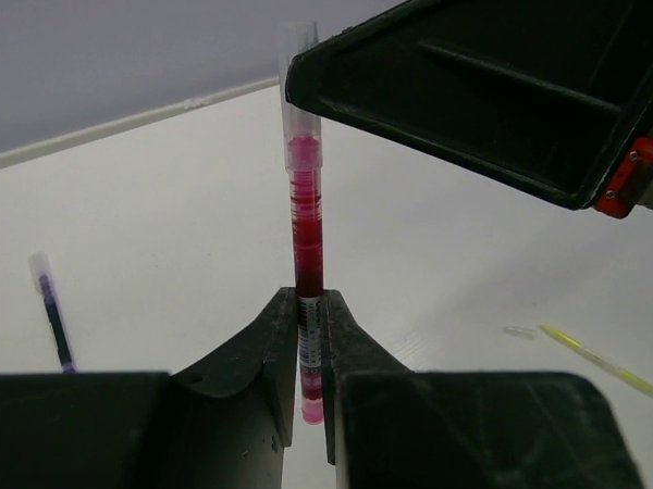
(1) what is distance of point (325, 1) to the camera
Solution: About 603 mm.
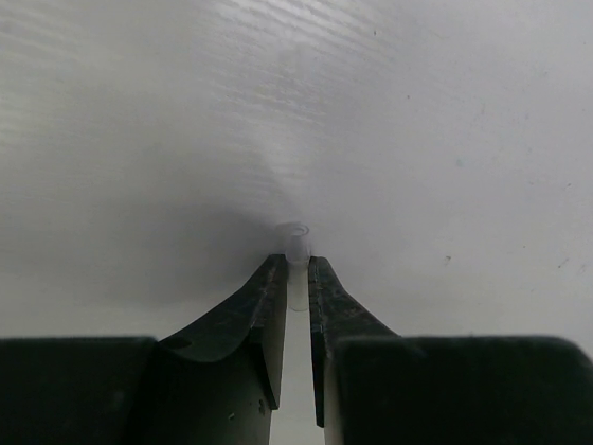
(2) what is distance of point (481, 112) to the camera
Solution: About 142 mm.
